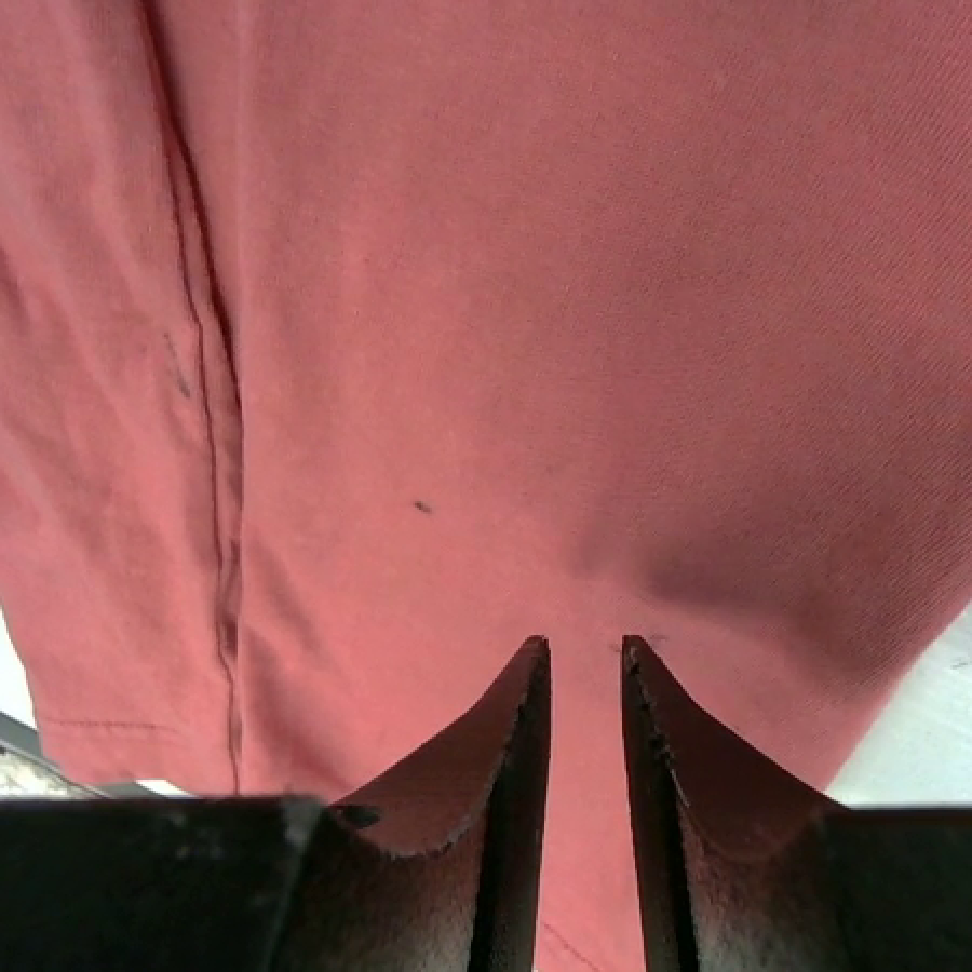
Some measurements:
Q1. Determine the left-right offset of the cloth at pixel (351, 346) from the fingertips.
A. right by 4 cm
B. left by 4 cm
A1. B.

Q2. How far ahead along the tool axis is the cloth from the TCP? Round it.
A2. 4 cm.

